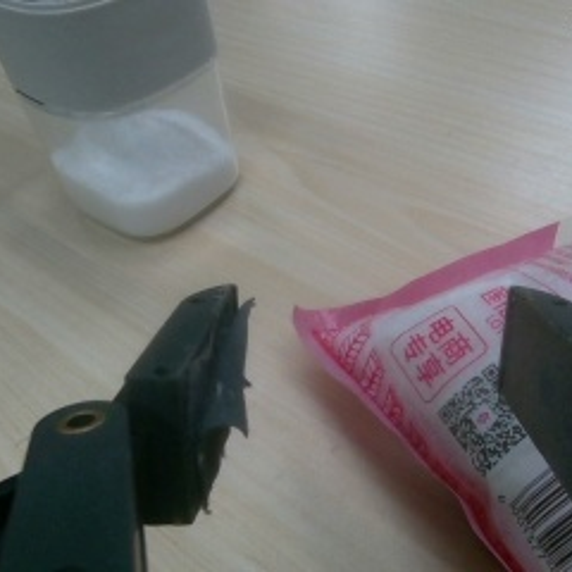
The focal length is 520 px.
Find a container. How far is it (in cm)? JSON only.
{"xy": [108, 60], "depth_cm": 17.8}
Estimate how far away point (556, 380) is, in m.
0.080
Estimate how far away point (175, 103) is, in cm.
20.8
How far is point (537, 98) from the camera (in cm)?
31.2
